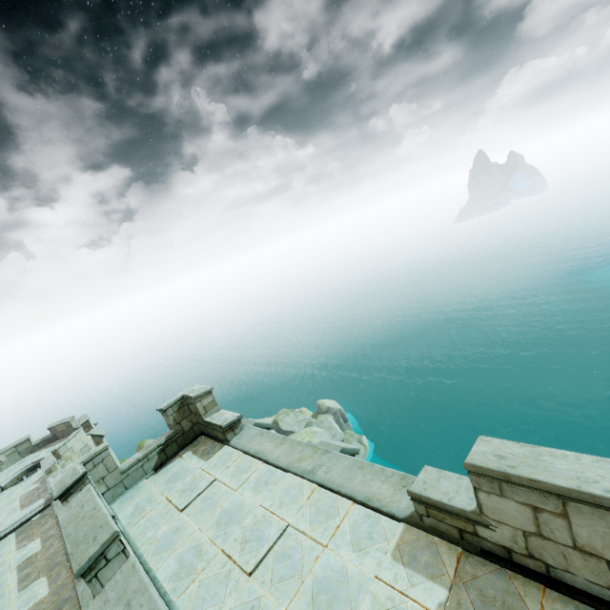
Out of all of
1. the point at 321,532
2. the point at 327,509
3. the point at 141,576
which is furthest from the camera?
the point at 327,509

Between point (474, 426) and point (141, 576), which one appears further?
point (474, 426)

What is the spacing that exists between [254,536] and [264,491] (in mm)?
973

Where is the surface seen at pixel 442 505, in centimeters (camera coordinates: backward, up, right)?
(-402, -264, 181)

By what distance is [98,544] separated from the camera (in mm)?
4500

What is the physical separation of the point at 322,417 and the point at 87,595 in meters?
28.8

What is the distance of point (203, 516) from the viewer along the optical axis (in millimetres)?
6188

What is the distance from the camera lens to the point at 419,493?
4262 mm

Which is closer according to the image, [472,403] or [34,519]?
[34,519]

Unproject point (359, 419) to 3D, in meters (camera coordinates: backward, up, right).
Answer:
(-47.94, -18.05, 8.61)

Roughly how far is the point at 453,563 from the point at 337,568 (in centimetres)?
155

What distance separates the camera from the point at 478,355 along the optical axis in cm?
5488

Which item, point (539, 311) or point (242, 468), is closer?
point (242, 468)

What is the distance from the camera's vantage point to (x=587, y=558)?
3.01m

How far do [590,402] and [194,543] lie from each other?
5897 centimetres

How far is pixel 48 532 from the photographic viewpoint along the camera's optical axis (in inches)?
622

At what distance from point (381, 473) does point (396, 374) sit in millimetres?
56405

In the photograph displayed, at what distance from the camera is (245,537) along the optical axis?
5316mm

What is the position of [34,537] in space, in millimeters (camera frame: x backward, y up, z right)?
(-15820, -12038, -14016)

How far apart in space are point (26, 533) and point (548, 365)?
65.7 m

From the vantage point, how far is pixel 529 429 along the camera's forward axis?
45.9 meters

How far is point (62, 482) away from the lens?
6.80 metres

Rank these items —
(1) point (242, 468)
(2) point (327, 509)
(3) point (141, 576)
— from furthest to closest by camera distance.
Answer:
(1) point (242, 468)
(2) point (327, 509)
(3) point (141, 576)
